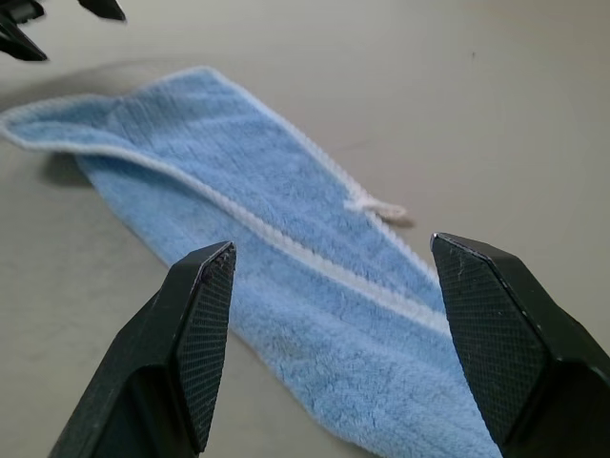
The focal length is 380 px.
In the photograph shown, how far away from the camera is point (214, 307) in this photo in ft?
0.267

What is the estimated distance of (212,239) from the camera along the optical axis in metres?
0.238

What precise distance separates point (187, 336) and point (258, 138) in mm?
254

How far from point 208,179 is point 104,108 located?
0.425 feet

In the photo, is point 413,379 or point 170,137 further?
point 170,137

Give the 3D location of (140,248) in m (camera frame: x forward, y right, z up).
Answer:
(0.244, -0.103, -0.013)

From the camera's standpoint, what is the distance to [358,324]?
0.634ft

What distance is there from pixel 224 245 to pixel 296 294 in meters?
0.117

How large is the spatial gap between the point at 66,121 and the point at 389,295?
0.919 ft

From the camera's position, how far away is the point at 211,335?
7.7cm

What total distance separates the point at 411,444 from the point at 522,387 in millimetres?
111

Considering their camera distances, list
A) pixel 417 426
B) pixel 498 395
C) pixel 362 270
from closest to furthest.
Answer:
1. pixel 498 395
2. pixel 417 426
3. pixel 362 270

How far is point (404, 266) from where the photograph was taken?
21.8 centimetres

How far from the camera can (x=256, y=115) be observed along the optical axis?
0.320 meters

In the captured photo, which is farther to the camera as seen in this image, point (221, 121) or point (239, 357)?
point (221, 121)

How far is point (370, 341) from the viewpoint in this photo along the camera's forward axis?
0.187 meters

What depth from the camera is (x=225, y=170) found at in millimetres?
278

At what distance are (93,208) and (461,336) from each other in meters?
0.261

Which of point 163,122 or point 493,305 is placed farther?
point 163,122

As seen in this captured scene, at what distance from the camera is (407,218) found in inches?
9.84

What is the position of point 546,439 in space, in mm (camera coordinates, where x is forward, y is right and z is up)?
(61, 41, -35)

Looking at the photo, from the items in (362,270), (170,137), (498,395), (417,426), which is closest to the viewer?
(498,395)

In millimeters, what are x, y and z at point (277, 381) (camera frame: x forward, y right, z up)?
(184, -11, -75)
